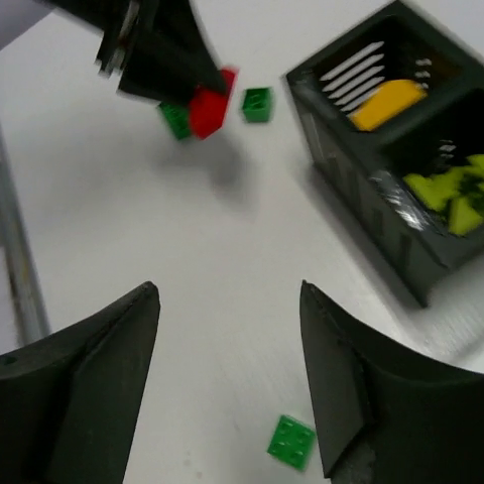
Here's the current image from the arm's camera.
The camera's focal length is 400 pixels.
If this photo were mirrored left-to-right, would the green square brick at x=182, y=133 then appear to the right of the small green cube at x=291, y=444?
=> Yes.
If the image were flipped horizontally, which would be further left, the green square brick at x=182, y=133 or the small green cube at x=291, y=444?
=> The small green cube.
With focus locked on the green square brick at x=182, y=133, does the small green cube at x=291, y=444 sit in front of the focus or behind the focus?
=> In front of the focus.
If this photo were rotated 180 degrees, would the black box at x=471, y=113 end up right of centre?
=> No.
